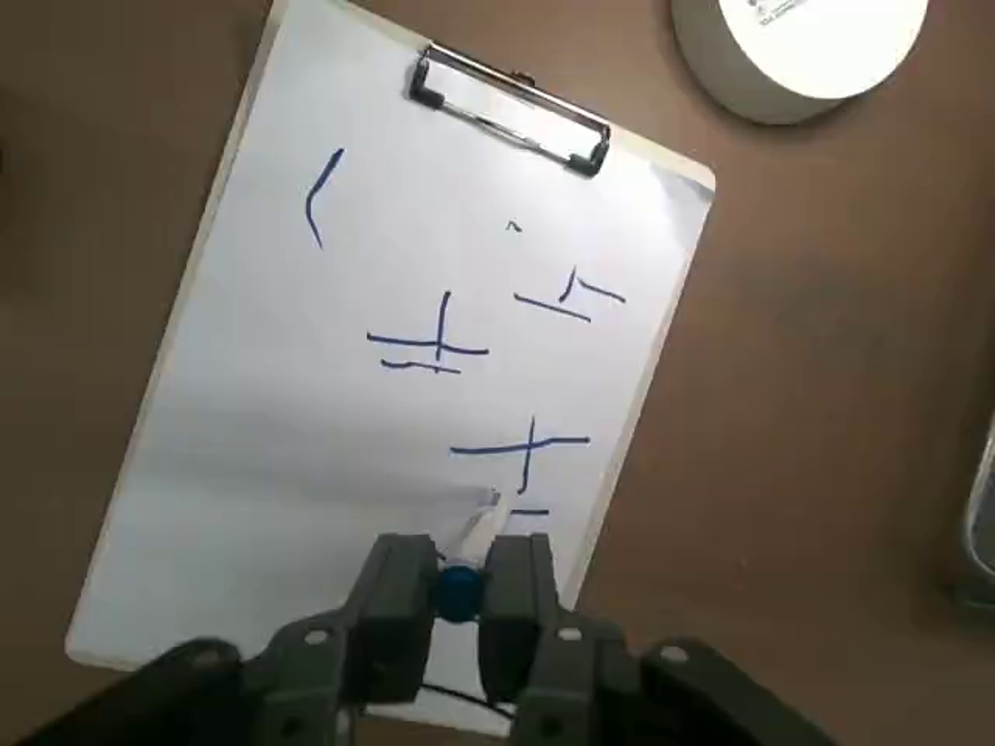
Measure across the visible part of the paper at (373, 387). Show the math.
True size ≈ 21.6 cm
Edge pixels: (175, 320), (615, 470)
Size in pixels = sqrt((615 - 175)^2 + (470 - 320)^2) = 465 px
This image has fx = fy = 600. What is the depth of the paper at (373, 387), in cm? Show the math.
Depth = focal length * true size / size in pixels = 600 * 21.6 / 465 = 27.9 cm
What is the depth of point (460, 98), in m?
0.272
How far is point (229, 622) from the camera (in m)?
0.272
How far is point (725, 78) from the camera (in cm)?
28.5
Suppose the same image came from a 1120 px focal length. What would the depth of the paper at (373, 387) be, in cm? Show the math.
Depth = focal length * true size / size in pixels = 1120 * 21.6 / 465 = 52.0 cm
